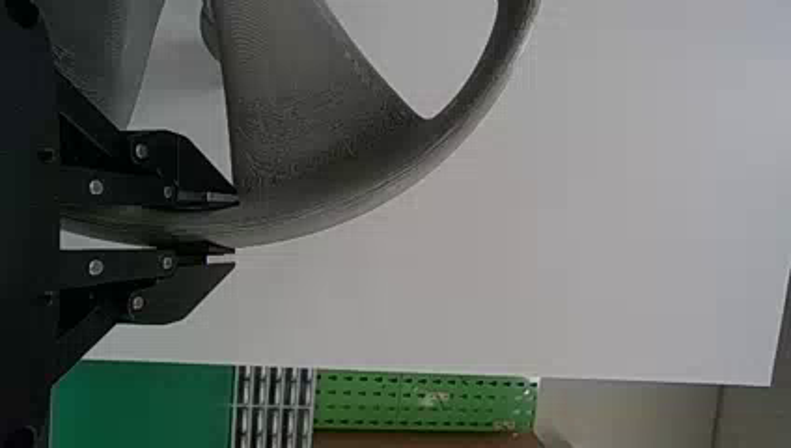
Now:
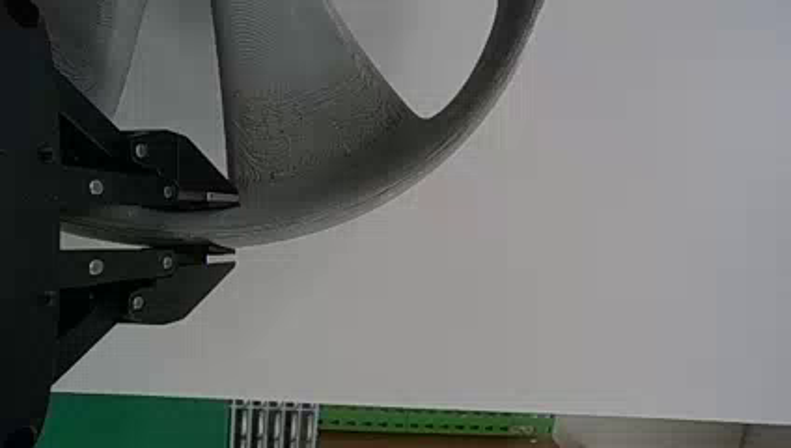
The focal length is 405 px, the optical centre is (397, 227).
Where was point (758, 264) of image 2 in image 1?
[645, 258]
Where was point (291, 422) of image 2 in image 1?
[289, 418]
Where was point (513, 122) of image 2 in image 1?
[453, 154]
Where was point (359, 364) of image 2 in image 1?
[341, 337]
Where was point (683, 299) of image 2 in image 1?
[589, 285]
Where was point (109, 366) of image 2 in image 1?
[154, 340]
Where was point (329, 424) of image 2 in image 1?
[323, 423]
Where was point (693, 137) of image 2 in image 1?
[590, 163]
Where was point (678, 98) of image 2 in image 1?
[577, 134]
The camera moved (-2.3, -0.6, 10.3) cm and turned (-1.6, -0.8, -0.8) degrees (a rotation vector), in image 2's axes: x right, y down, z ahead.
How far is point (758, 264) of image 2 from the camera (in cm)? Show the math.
Match in image 1: (645, 258)
Lens distortion: small
Corrected for the turn = (645, 258) rotated by (1.6, 0.8, 0.8) degrees = (652, 250)
Shift in x = 652 - 758 = -106 px
Pixels from centre = 652 - 397 = 255 px
Depth = (focal length * move right - pixels from centre * move ahead) / shift = (405 * (-2.3) - 255 * 10.3) / (-106) = (-931.5 - 2626.5) / (-106) = -3558 / (-106) = 33.6 cm
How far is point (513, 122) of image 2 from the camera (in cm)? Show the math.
Match in image 1: (453, 154)
Lens distortion: small
Corrected for the turn = (453, 154) rotated by (1.6, 0.8, 0.8) degrees = (460, 143)
Shift in x = 460 - 513 = -53 px
Pixels from centre = 460 - 397 = 63 px
Depth = (focal length * move right - pixels from centre * move ahead) / shift = (405 * (-2.3) - 63 * 10.3) / (-53) = (-931.5 - 648.9) / (-53) = -1580.4 / (-53) = 29.8 cm
